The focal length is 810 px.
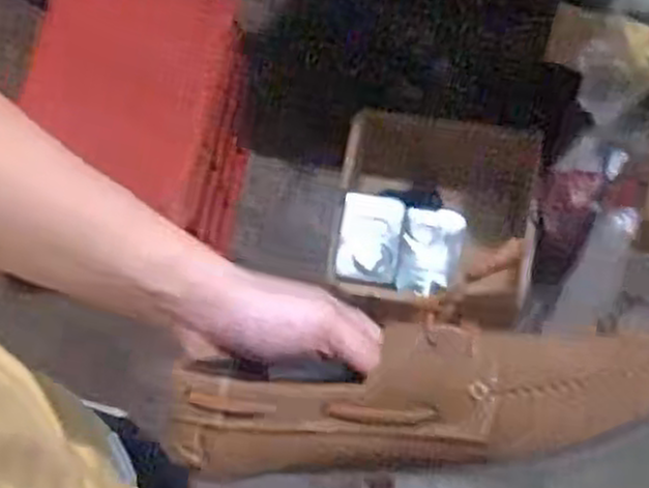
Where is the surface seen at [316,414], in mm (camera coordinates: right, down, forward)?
(-4, 85, 398)

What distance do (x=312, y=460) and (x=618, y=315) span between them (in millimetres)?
1010

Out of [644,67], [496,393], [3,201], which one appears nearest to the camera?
[496,393]

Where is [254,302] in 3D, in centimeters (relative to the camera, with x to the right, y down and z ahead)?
(-3.8, 3.3, 44.6)

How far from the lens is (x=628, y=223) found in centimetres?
120.8

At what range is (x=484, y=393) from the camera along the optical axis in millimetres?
376

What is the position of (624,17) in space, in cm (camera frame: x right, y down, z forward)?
(38.7, -28.9, 105.9)

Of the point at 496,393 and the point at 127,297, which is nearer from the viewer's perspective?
the point at 496,393

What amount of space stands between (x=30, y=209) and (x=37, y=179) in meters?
0.017

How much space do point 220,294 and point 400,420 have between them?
0.125 m

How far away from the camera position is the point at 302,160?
1.720 metres

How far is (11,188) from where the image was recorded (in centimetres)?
43.7

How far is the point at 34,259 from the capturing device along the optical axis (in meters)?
0.442

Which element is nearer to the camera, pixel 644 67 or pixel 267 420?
pixel 267 420

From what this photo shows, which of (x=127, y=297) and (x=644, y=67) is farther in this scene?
(x=644, y=67)

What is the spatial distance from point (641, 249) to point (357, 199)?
0.477m

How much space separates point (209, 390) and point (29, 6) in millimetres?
1424

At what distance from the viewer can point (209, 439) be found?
413 mm

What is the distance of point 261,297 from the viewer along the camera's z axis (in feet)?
1.463

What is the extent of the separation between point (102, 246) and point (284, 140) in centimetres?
129.4

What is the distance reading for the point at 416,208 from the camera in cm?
139.1

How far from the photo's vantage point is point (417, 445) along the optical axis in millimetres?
387

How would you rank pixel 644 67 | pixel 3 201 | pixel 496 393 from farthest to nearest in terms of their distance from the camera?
pixel 644 67 → pixel 3 201 → pixel 496 393
